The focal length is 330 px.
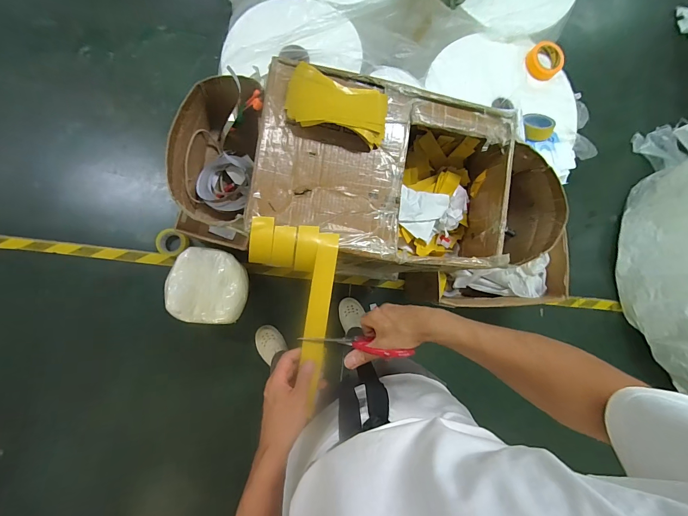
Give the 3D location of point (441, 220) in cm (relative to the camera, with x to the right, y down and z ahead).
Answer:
(20.9, -8.0, 69.6)

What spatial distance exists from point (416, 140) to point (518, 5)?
0.73 m

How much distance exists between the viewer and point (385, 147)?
586 mm

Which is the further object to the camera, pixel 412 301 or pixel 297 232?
pixel 412 301

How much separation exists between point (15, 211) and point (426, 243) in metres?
1.52

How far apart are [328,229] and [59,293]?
138.2cm

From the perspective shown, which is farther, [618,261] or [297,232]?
[618,261]

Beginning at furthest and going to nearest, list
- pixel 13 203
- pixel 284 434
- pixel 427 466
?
pixel 13 203
pixel 284 434
pixel 427 466

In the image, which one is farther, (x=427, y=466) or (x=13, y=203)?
(x=13, y=203)

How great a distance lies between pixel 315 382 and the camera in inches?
20.54

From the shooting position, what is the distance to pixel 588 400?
362mm

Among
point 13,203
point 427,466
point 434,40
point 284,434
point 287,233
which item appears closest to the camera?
point 427,466

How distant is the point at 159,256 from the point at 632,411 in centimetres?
141.7

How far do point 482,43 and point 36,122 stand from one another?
1655mm

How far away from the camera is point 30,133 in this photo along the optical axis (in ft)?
4.18

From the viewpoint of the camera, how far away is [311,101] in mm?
526

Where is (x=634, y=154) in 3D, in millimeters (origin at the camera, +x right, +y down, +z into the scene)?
(1399, -496, 1569)

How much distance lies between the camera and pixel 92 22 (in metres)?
1.36

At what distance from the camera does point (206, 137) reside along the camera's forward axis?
26.44 inches

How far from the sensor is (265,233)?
20.57 inches

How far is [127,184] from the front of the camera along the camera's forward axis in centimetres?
132.1

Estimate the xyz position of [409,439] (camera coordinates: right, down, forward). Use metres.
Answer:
(0.068, 0.189, 0.340)

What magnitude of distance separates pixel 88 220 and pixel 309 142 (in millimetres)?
1203
